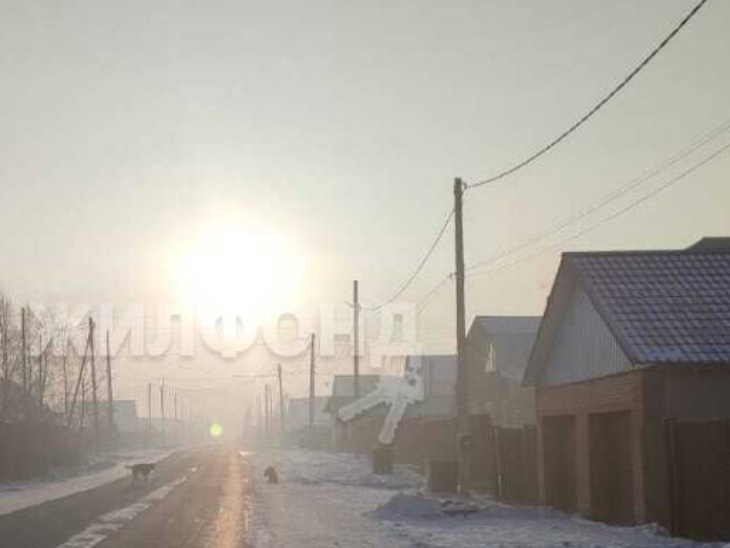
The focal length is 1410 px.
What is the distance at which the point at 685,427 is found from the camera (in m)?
22.2

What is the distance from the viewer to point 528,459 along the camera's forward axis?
3345 cm

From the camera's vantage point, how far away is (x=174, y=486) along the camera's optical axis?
152 ft

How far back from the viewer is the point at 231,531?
78.4ft

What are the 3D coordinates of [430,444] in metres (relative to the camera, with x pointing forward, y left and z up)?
(58.54, -2.65, -7.03)

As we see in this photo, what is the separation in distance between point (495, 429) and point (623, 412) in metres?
10.4

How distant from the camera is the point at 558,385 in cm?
3150

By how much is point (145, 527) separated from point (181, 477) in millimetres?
31329

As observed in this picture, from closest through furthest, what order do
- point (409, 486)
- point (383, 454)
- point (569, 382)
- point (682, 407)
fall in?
point (682, 407)
point (569, 382)
point (409, 486)
point (383, 454)

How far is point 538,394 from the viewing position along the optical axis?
111ft

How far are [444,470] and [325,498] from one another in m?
3.85

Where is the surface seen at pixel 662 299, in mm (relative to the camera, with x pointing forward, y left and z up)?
(26631, -5444, -469)

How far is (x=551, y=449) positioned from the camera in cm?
3172

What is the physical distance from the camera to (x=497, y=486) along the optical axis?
1439 inches

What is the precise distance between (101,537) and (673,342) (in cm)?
1035

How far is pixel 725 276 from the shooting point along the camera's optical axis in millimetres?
27983

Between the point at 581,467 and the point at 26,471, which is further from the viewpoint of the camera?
the point at 26,471

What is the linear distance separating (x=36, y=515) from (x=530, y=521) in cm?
986

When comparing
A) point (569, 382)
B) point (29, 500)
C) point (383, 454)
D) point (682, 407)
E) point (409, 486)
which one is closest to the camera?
point (682, 407)

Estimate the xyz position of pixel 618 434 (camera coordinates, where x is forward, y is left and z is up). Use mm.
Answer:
(27286, -4759, -3042)

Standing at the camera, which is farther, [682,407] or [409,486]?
[409,486]

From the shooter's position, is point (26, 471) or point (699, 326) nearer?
point (699, 326)

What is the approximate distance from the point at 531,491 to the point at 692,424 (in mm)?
11537
